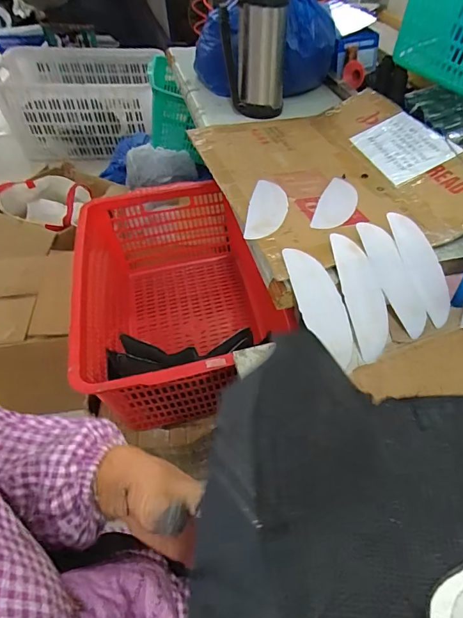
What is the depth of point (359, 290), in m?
0.61
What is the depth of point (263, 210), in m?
0.70
